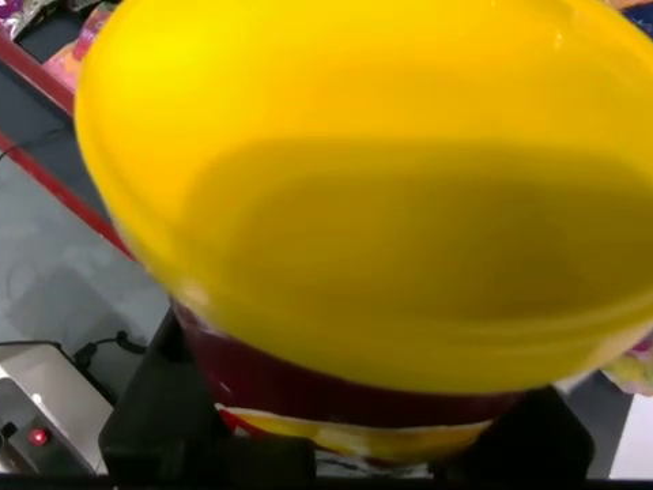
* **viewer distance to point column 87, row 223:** 1.059 meters
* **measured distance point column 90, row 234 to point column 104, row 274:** 0.114 meters
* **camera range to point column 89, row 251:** 1.098 meters
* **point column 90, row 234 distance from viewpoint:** 1.111 meters
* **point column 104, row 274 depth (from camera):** 1.088 meters
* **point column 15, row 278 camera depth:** 1.043 meters
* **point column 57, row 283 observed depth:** 1.060 meters
